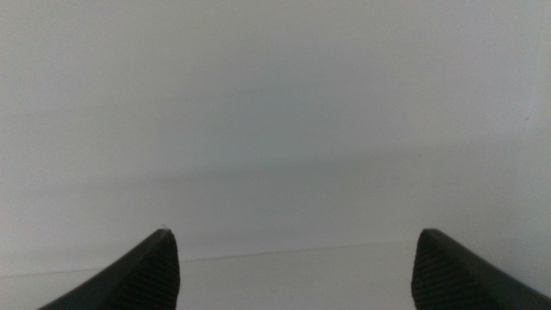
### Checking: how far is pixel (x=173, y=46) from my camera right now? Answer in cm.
Pixel (x=173, y=46) sits about 55 cm away.

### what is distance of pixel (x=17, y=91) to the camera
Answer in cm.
57 cm, roughly.

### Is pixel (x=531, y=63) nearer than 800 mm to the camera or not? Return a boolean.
True

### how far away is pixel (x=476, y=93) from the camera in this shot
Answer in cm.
Close to 57 cm.

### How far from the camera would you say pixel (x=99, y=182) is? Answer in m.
About 0.63 m.

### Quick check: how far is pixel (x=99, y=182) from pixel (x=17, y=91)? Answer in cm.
The distance is about 18 cm.

